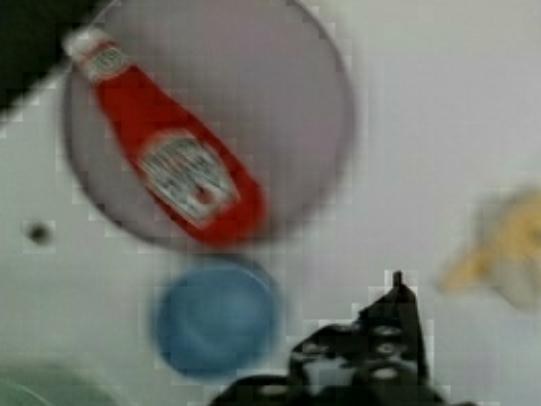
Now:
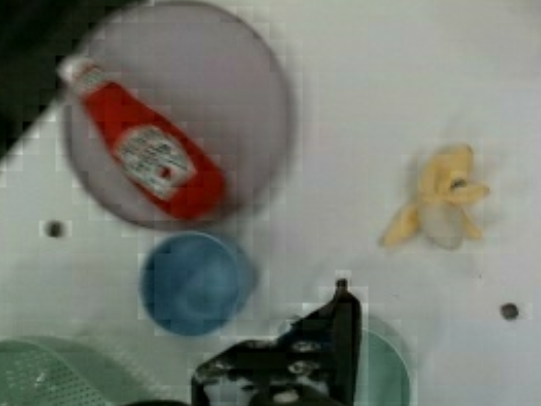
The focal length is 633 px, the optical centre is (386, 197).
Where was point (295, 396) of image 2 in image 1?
on the gripper
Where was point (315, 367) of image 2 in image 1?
on the gripper
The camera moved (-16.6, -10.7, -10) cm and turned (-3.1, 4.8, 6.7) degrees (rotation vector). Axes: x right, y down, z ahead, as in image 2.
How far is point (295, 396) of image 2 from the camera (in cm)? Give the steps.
In image 1: it moves with the camera, so can't triangulate
Depth by eye ~ 10.1 cm
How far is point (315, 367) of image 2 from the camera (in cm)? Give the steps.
In image 1: it moves with the camera, so can't triangulate
Depth by eye ~ 11.5 cm
